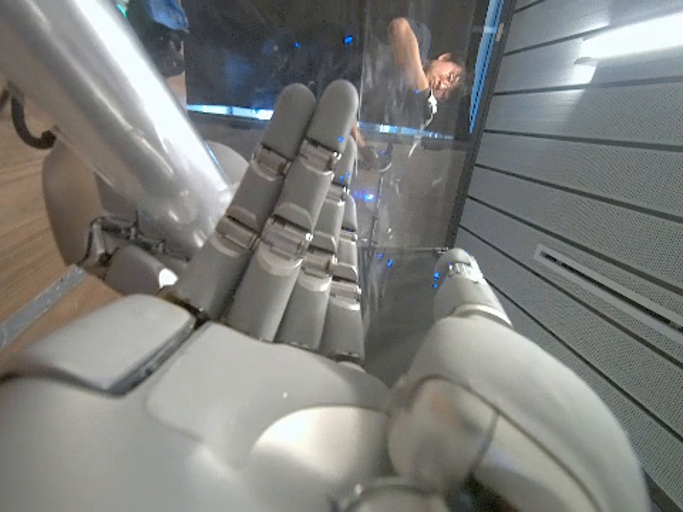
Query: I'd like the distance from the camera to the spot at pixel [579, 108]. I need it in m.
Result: ~1.60 m
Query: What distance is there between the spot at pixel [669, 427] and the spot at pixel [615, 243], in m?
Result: ~0.66 m
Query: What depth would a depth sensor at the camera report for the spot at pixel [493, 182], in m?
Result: ~2.26 m
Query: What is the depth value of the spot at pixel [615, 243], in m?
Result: ~1.42 m
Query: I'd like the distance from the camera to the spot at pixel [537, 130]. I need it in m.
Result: ~1.85 m
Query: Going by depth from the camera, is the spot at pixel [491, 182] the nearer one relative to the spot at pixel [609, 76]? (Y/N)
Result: N
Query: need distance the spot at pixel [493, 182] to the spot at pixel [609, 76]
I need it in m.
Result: ~0.84 m
